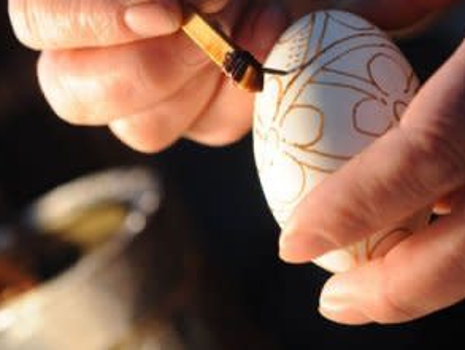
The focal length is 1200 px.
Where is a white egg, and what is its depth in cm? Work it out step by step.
Location: (327, 115)
Edges: (318, 261), (337, 13)
Size in pixels = √((337 − 318)² + (261 − 13)²) = 249 px
Real size ≈ 5.5 cm
Depth = focal length × real size / size in pixels = 1200 × 5.5 / 249 = 26.5 cm
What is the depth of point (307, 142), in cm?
26.1
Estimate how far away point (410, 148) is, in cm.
23.0
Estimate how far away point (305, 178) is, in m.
0.260
